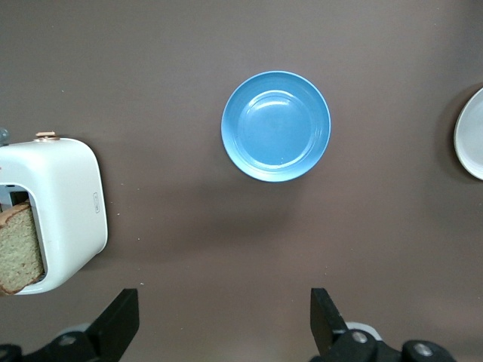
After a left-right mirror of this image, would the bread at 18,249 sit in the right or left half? Right.
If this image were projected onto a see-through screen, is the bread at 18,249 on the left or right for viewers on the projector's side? Left.
